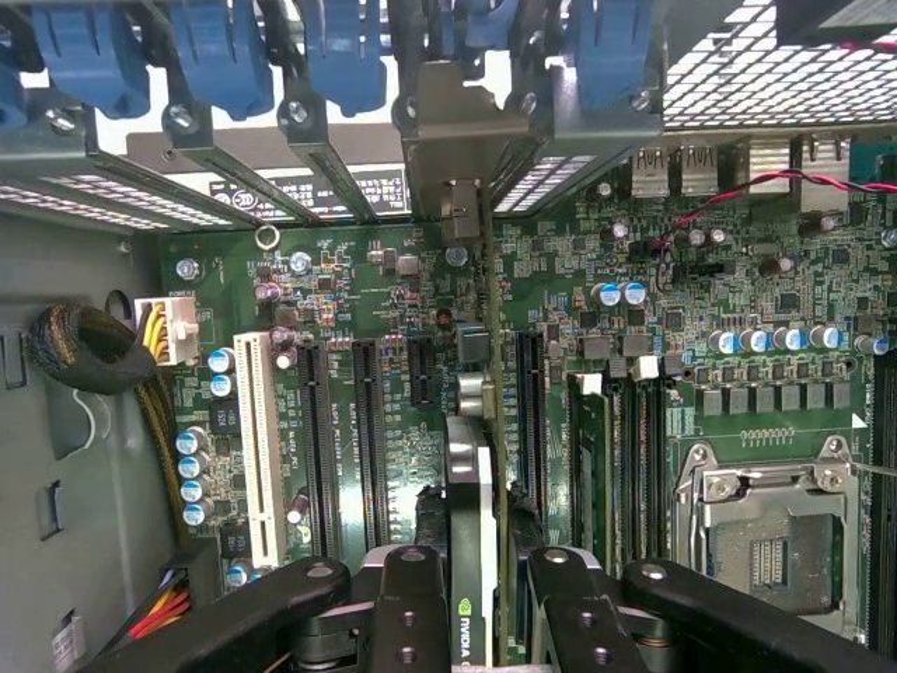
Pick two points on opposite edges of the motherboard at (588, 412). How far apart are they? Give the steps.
Actual size ≈ 27.6 cm
Edge pixels: (176, 404), (876, 418)
Size in pixels = sqrt((876 - 176)^2 + (418 - 404)^2) = 700 px
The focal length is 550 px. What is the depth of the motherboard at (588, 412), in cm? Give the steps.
Depth = focal length * actual size / size in pixels = 550 * 27.6 / 700 = 21.7 cm
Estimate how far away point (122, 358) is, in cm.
16.1
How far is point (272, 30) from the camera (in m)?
0.089
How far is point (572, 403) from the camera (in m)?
0.209
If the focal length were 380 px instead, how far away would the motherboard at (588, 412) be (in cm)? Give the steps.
Depth = focal length * actual size / size in pixels = 380 * 27.6 / 700 = 15.0 cm
